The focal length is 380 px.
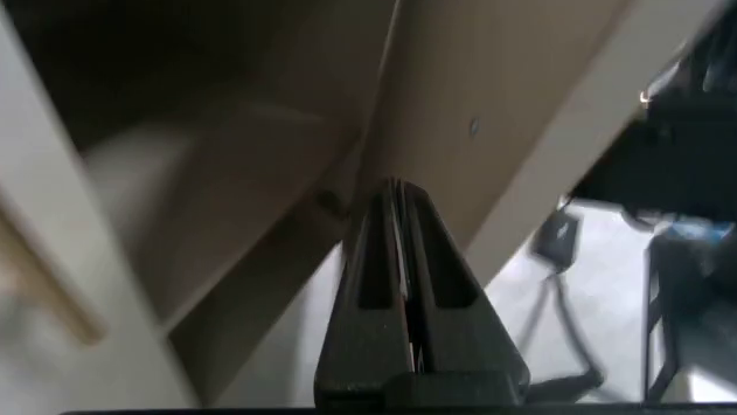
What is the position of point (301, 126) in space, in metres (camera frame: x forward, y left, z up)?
(0.549, 0.095, 0.116)

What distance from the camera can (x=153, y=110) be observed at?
0.514m

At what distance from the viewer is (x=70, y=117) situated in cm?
47.4

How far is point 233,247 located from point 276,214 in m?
0.063

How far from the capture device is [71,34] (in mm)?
592

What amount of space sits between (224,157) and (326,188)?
23.6 centimetres

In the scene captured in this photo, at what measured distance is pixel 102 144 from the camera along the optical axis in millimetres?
453

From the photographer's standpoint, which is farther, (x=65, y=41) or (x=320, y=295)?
(x=320, y=295)

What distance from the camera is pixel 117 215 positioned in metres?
0.384

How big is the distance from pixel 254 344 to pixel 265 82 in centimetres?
41.6

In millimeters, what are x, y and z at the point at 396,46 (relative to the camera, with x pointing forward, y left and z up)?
(464, -34, 196)

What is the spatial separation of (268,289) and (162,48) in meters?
0.436

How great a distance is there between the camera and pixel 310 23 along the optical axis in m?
0.512

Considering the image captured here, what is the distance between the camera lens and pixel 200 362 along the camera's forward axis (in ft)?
1.826

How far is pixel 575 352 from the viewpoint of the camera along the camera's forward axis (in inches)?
33.71

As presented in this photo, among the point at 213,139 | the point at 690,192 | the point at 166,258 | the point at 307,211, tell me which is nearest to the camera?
the point at 690,192

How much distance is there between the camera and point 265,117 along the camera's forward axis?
21.57 inches

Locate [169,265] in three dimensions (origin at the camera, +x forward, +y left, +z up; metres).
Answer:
(0.359, 0.188, -0.055)

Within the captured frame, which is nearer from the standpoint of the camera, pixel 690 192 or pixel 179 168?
pixel 690 192

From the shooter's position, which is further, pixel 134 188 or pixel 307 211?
pixel 307 211

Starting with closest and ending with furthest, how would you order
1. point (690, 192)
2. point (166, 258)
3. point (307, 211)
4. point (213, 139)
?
point (690, 192), point (166, 258), point (213, 139), point (307, 211)

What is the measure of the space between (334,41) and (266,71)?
14.7 centimetres

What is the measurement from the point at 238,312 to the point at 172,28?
1.593ft
